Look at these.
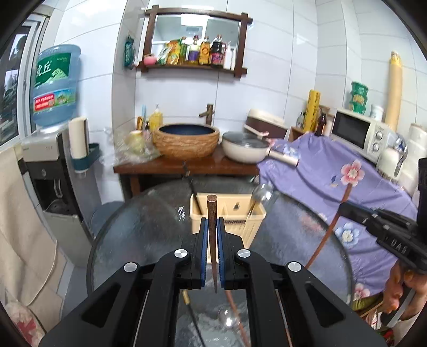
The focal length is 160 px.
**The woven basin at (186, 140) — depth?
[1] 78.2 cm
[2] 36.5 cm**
1

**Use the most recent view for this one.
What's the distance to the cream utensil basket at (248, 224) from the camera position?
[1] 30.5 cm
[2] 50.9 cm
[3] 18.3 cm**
1

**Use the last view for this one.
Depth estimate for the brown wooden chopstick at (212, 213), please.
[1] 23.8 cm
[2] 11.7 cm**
2

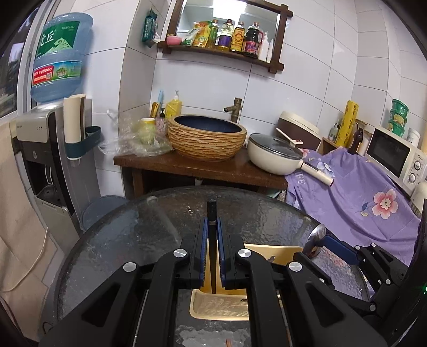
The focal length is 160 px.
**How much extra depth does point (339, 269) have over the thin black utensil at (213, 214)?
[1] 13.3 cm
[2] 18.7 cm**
2

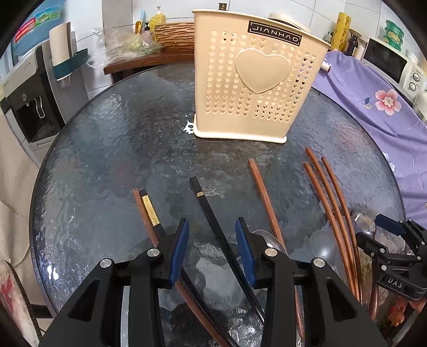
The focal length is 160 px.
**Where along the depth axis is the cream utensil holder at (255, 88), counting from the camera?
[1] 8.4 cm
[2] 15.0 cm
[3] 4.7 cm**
2

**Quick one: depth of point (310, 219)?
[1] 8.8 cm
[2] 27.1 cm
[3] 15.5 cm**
3

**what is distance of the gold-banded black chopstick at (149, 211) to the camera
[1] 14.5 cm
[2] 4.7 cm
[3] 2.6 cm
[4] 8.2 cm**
1

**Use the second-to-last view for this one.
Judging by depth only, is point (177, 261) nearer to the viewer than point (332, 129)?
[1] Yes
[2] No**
1

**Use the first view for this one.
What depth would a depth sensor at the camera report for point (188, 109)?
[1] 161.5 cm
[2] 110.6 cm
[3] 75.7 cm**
2

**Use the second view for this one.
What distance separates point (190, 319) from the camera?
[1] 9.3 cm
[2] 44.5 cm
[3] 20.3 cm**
3

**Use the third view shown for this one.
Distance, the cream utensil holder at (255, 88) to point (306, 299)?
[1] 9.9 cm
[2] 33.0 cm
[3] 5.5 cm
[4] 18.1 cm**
4

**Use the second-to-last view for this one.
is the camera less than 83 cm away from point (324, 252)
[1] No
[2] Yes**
2

